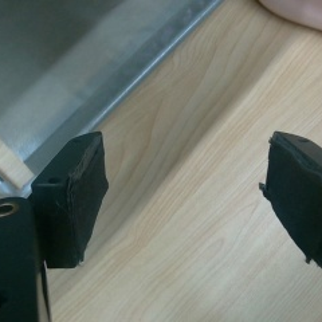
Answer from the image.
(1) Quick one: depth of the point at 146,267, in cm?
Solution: 25.9 centimetres
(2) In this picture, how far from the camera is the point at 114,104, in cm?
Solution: 28.6 centimetres
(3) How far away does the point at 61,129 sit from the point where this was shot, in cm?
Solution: 28.3 centimetres
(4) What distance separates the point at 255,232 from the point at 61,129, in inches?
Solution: 8.2 inches
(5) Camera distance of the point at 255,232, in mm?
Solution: 263 millimetres
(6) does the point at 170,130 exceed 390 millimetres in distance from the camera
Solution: no
